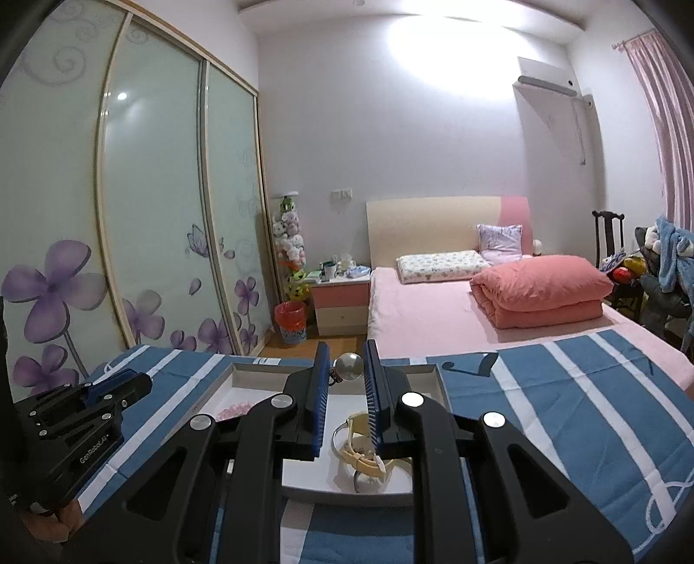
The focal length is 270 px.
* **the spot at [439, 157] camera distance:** 1.99m
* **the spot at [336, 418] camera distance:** 0.31m
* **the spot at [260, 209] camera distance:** 2.17m
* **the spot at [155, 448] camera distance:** 0.24m
